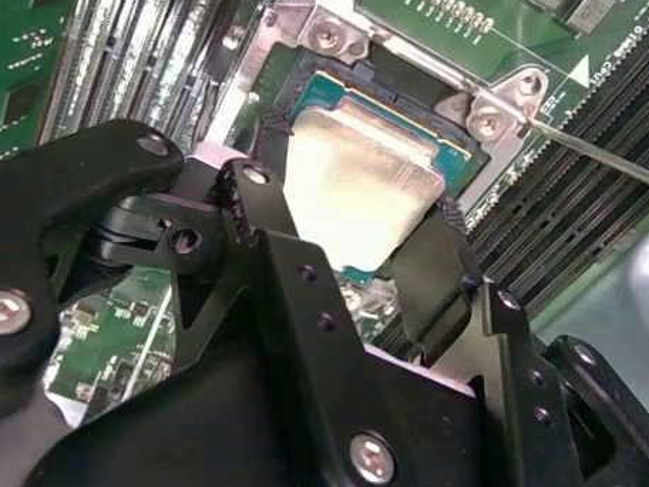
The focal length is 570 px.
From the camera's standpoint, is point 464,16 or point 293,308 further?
point 464,16

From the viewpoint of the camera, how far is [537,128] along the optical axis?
0.454 ft

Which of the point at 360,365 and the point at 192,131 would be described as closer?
the point at 360,365

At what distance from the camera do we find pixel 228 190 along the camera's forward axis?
0.350 feet

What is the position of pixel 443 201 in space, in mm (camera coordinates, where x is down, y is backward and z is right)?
(-11, -148, 31)

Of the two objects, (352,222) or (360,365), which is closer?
(360,365)

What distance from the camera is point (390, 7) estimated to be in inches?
5.10

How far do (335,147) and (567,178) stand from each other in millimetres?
68

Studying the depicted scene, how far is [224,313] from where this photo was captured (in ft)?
0.305

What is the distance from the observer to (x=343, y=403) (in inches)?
2.65

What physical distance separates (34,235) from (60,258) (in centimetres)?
1.2

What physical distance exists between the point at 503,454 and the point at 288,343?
33 mm

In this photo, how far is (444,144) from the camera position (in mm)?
144

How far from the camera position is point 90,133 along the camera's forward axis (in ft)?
0.316

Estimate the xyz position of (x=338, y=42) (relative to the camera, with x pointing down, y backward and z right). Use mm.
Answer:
(-47, -129, 3)

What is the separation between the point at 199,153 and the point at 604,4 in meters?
0.095

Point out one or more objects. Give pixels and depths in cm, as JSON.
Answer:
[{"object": "cpu", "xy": [363, 180], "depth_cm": 14.2}, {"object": "thin locking lever", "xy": [638, 173], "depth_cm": 10.9}]

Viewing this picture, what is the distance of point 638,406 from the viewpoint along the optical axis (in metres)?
0.106
